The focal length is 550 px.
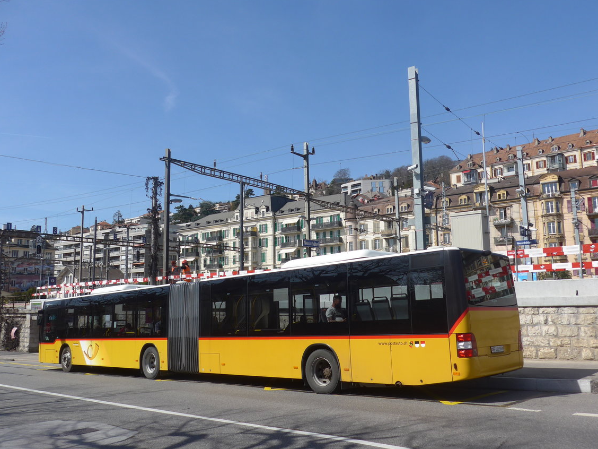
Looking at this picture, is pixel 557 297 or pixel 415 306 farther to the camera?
pixel 557 297

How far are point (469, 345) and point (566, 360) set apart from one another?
6.64 meters

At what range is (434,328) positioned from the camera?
9.72 metres

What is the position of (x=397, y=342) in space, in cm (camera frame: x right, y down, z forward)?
(180, 217, 1020)

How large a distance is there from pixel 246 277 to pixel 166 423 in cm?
563

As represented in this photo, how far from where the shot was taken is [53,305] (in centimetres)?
2059

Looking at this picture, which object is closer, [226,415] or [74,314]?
[226,415]

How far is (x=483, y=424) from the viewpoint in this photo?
7577 millimetres

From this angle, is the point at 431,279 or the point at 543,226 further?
the point at 543,226

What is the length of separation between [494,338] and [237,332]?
6.21m

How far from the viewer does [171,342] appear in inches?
613

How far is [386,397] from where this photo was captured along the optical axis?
10908 mm

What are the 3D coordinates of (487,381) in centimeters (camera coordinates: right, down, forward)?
(383, 318, 1132)

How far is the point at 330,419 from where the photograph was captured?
8333 mm

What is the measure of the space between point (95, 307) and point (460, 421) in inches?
545

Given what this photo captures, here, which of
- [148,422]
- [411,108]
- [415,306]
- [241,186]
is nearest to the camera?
[148,422]

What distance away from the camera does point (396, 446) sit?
638 centimetres

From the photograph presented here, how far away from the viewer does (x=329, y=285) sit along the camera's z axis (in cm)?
1163

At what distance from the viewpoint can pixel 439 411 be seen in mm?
8770

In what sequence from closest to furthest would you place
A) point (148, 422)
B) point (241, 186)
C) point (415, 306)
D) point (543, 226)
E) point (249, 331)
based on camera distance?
point (148, 422), point (415, 306), point (249, 331), point (241, 186), point (543, 226)

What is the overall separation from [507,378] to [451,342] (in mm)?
2605

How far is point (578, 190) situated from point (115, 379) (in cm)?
6714

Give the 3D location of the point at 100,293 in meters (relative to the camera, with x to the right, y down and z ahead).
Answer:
(-6.63, 2.31, 18.47)
